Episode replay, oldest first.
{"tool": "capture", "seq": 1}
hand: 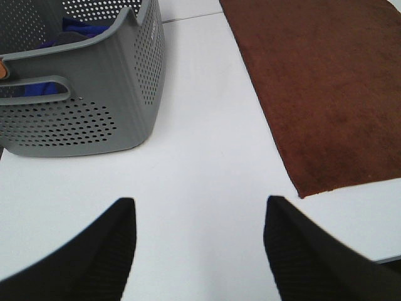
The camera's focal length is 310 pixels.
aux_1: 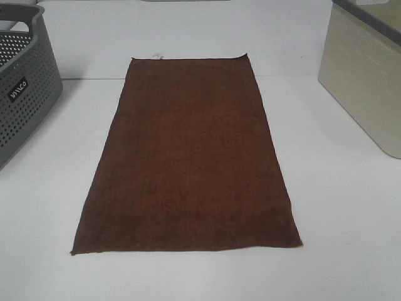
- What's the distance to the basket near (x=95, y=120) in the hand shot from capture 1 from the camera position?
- Looking through the camera, the basket near (x=95, y=120) in the hand shot from capture 1 is about 403 millimeters away.
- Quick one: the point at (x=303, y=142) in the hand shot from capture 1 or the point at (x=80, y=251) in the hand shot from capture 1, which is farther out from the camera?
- When the point at (x=80, y=251) in the hand shot from capture 1 and the point at (x=303, y=142) in the hand shot from capture 1 are compared by camera distance, the farther is the point at (x=303, y=142) in the hand shot from capture 1.
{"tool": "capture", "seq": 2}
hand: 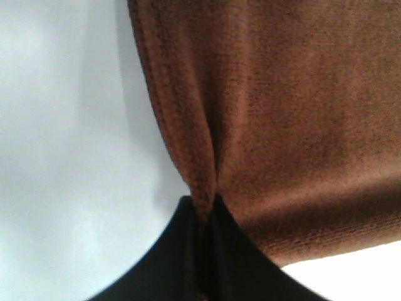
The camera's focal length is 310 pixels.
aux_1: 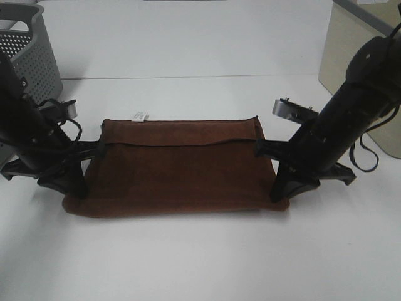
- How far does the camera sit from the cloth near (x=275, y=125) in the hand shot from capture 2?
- The range from the camera to the cloth near (x=275, y=125) in the hand shot from capture 2 is 134 millimeters.
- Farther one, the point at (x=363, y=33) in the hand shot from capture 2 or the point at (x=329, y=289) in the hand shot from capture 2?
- Comparing the point at (x=329, y=289) in the hand shot from capture 2 and the point at (x=363, y=33) in the hand shot from capture 2, the more distant object is the point at (x=329, y=289) in the hand shot from capture 2.
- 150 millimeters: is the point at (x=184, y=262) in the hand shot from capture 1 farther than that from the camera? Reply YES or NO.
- YES.
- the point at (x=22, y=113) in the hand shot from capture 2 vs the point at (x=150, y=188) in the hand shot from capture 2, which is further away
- Ranking the point at (x=22, y=113) in the hand shot from capture 2 and the point at (x=150, y=188) in the hand shot from capture 2 by depth, the farther comes out as the point at (x=150, y=188) in the hand shot from capture 2.
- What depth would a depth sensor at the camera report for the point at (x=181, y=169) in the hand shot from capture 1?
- The point at (x=181, y=169) in the hand shot from capture 1 appears at a camera distance of 436 millimeters.
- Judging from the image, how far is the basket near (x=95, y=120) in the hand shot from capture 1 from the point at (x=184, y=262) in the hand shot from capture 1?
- The real-world distance between the basket near (x=95, y=120) in the hand shot from capture 1 and the point at (x=184, y=262) in the hand shot from capture 1 is approximately 208 millimeters.
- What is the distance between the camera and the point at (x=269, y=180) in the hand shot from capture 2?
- Seen from the camera, the point at (x=269, y=180) in the hand shot from capture 2 lies at a depth of 141 millimeters.
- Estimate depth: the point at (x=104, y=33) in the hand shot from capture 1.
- The distance between the camera and the point at (x=104, y=33) in the hand shot from capture 1 comes out to 321 millimeters.
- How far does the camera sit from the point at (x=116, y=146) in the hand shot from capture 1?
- In camera coordinates, the point at (x=116, y=146) in the hand shot from capture 1 has a depth of 454 millimeters.
